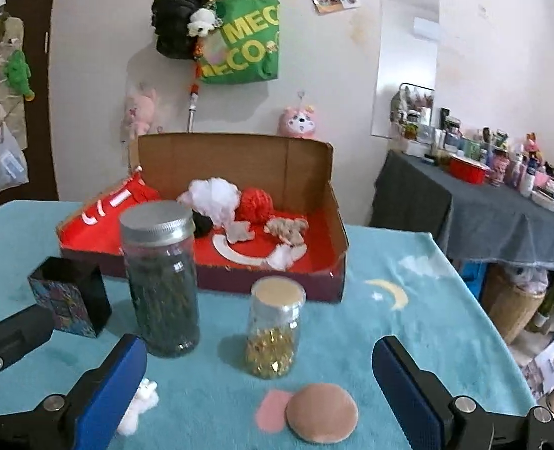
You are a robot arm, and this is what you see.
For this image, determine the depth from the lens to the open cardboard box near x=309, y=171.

Estimated at 53.7 centimetres.

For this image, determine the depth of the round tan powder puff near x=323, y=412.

Estimated at 19.4 centimetres.

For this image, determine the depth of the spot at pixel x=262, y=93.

Estimated at 131.6 centimetres.

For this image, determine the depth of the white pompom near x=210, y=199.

Estimated at 46.5 centimetres.

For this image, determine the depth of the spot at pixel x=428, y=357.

Estimated at 26.1 centimetres.

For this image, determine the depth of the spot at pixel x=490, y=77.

Estimated at 115.1 centimetres.

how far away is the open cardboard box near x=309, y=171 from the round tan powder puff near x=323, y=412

Close to 41.5 centimetres.

